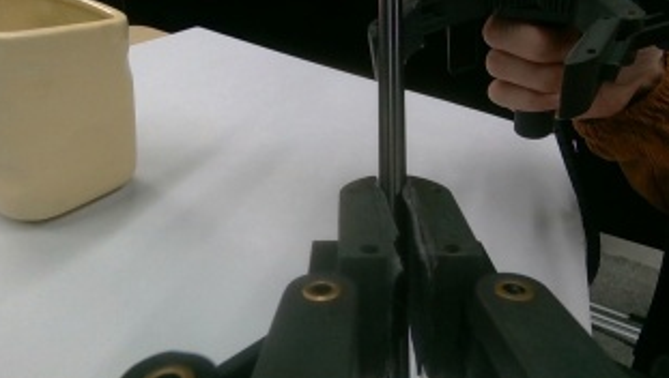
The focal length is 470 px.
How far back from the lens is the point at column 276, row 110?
Approx. 45.1 cm.
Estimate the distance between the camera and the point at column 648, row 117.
Approx. 28.4 cm.
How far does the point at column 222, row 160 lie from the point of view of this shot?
Approx. 36.0 cm.
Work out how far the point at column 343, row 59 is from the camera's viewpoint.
Approx. 96.3 cm.
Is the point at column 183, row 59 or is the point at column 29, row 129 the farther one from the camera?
The point at column 183, row 59.
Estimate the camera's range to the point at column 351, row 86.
Approx. 53.8 cm.
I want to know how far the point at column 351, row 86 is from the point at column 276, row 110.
Approx. 12.3 cm.
